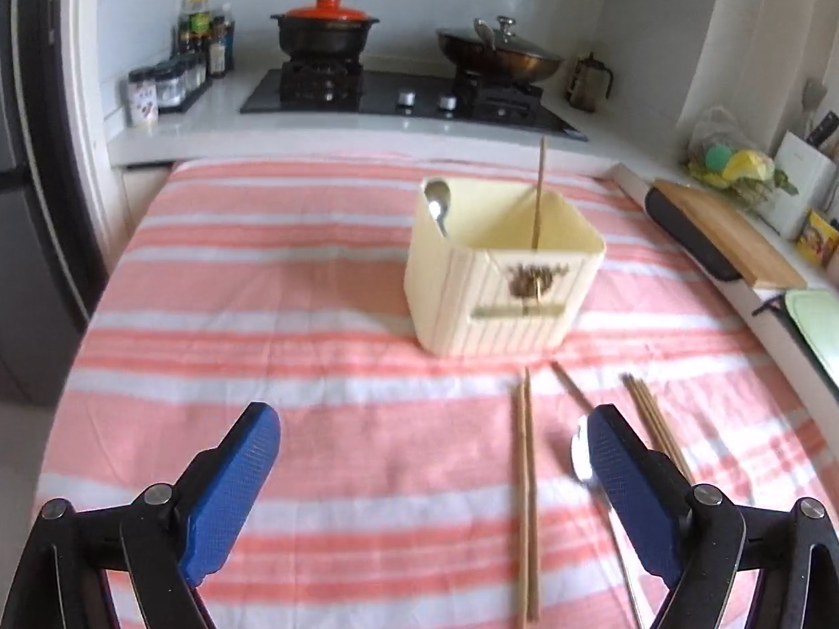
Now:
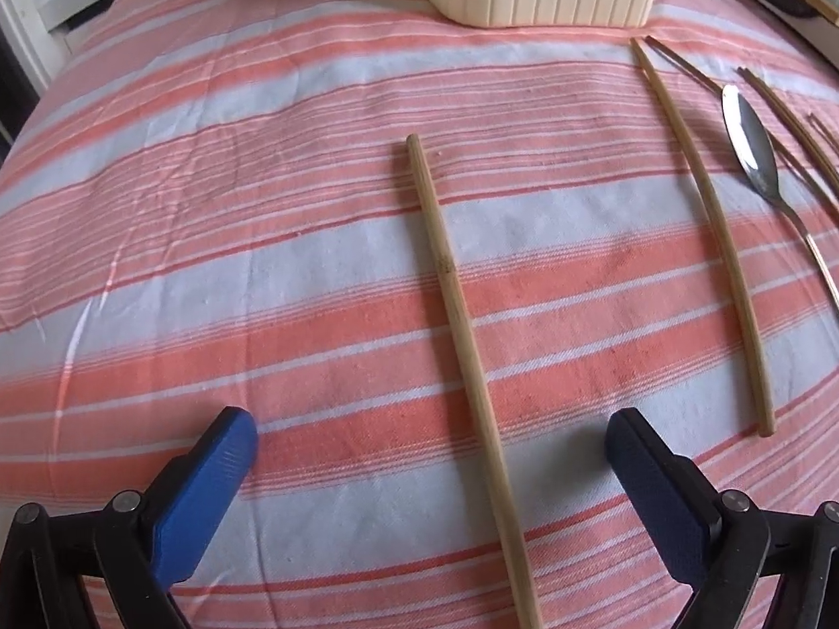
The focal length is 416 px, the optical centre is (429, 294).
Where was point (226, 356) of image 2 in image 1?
[284, 545]
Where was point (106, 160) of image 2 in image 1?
[198, 399]
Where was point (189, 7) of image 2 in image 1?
[244, 251]
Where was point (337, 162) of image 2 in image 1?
[344, 460]
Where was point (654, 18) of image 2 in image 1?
[569, 334]
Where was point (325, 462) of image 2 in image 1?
[327, 597]
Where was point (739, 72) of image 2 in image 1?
[623, 379]
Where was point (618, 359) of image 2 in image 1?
[458, 576]
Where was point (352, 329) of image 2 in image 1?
[344, 547]
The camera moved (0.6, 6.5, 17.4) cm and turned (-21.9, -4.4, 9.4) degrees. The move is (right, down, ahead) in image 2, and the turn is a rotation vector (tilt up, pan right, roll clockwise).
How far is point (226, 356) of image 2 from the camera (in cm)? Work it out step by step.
In image 1: (284, 545)
Lens distortion: too large to triangulate
Depth ≈ 11.6 cm
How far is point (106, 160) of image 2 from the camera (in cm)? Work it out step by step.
In image 1: (198, 399)
Lens distortion: too large to triangulate
Depth ≈ 16.1 cm
